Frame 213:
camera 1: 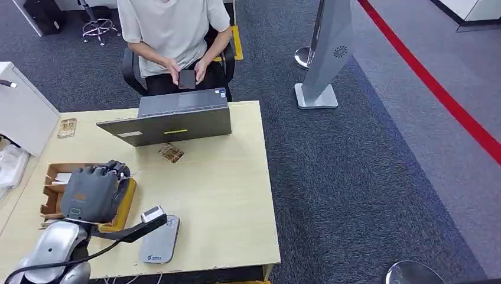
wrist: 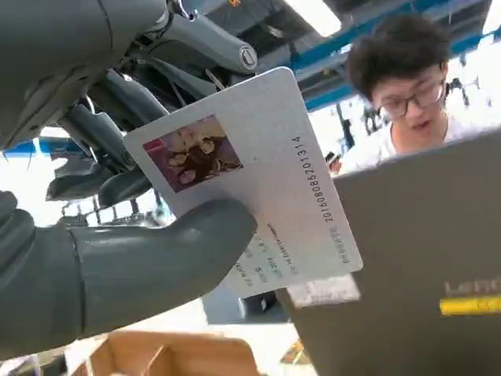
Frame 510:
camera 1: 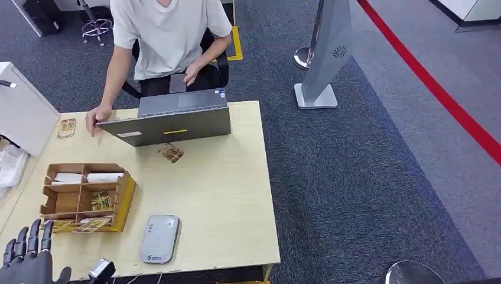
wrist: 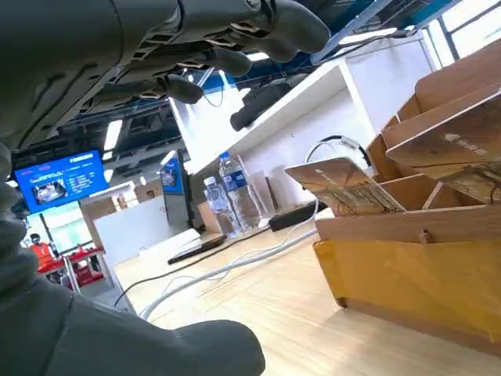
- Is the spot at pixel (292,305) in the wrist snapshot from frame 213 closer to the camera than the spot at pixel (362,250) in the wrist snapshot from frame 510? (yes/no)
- No.
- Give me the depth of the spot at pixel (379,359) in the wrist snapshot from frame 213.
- 33.9 centimetres.
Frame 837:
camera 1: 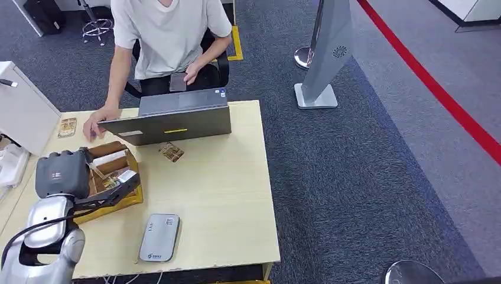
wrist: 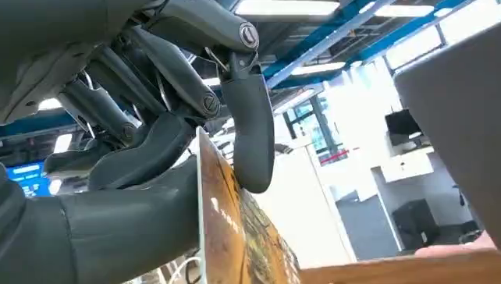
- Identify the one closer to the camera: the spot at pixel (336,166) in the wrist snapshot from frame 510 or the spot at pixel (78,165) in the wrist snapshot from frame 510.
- The spot at pixel (336,166) in the wrist snapshot from frame 510.
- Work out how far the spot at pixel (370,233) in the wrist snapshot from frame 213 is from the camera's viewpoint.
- 29.0 centimetres.
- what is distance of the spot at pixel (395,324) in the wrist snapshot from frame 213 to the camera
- 31.7 centimetres.
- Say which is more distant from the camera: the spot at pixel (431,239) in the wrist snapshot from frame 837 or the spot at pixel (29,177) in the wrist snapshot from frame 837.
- The spot at pixel (29,177) in the wrist snapshot from frame 837.
